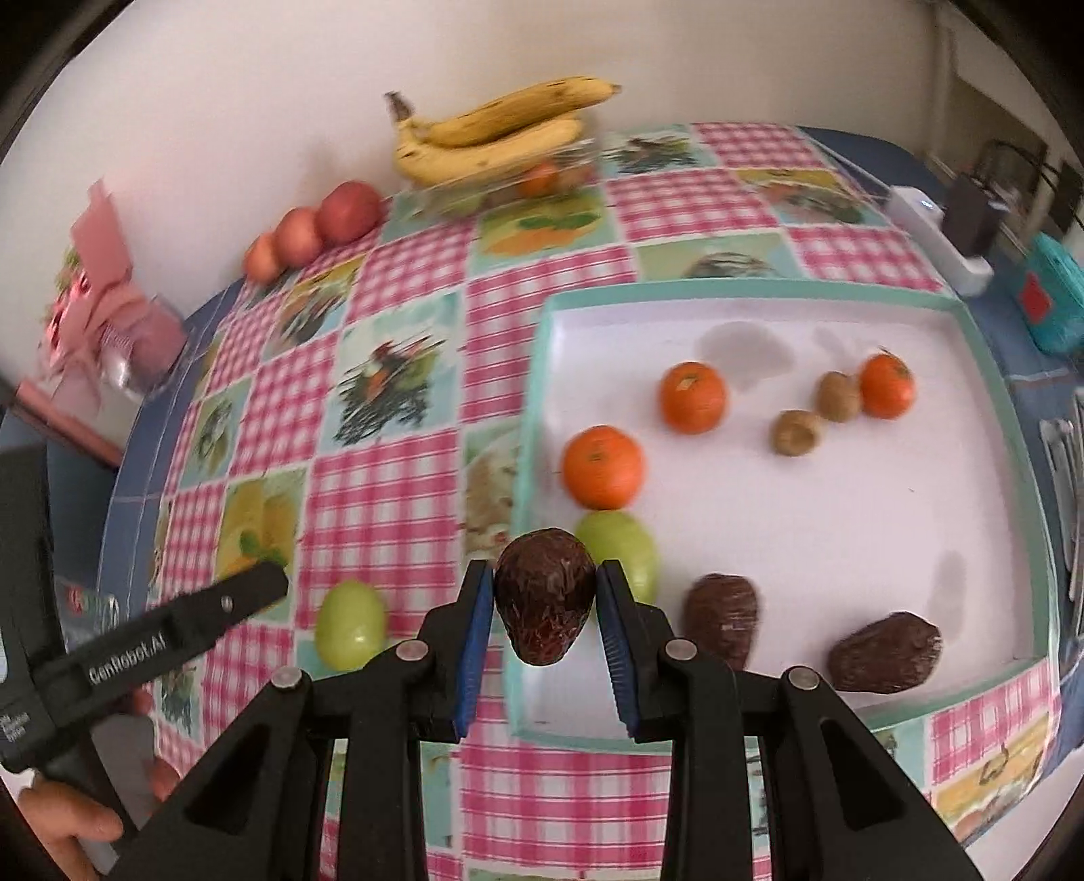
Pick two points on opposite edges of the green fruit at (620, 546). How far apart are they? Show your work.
Actual size ≈ 4.0 cm
Opposite edges: (586, 515), (656, 578)
Apparent size = √((656 - 586)² + (578 - 515)²) = 94 px
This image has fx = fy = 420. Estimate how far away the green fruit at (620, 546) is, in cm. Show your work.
Distance = focal length · actual size / apparent size = 420 · 4.0 / 94 = 17.9 cm
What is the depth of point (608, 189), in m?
0.314
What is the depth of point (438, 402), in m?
0.264
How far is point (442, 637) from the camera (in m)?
0.086
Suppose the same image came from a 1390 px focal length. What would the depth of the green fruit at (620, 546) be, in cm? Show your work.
Distance = focal length · actual size / apparent size = 1390 · 4.0 / 94 = 59.1 cm
